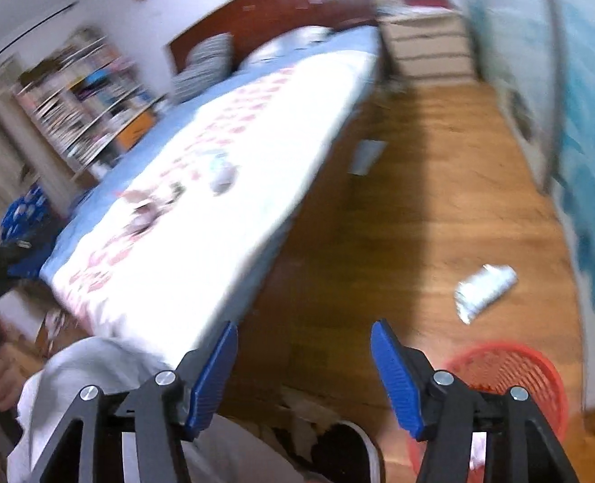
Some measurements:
how far is point 297,177 from point 166,358 in real life
(in inches) Number only.
12.5

Find a crumpled silver-white wrapper and give the pixel.
484,291

